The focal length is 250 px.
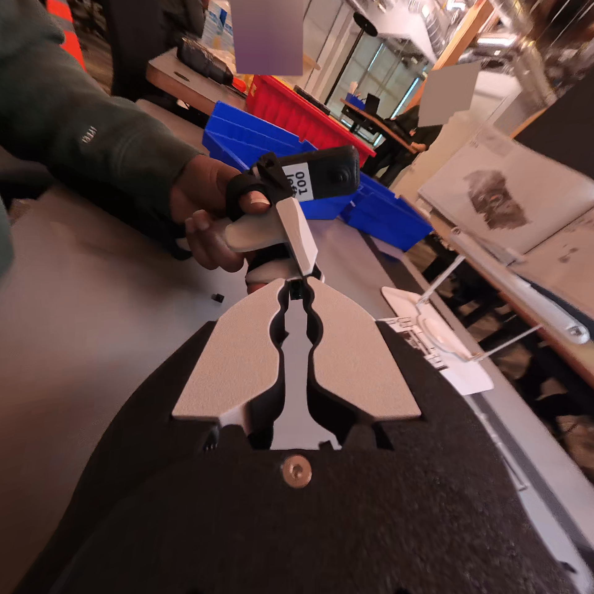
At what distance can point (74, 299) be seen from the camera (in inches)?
7.34

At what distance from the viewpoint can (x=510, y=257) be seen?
343 mm

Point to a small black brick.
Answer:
(295, 293)

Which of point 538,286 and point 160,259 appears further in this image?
point 538,286

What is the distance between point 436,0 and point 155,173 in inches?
247.02

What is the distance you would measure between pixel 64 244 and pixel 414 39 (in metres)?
6.535

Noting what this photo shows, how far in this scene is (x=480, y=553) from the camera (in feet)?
0.131

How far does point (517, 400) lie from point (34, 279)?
0.705 metres

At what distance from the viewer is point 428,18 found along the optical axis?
158.92 inches

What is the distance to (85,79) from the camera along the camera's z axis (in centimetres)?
23.2

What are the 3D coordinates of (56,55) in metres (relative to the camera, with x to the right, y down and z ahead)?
(-0.214, -0.214, 0.221)

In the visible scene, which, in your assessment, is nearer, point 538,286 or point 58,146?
point 58,146

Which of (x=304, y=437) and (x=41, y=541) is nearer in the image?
(x=41, y=541)

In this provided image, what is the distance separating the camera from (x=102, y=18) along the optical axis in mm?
2874

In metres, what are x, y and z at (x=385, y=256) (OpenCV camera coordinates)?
(0.237, -0.110, 0.667)

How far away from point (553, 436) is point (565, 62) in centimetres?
450.4

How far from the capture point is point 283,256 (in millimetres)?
208

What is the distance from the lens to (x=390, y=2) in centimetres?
464.2
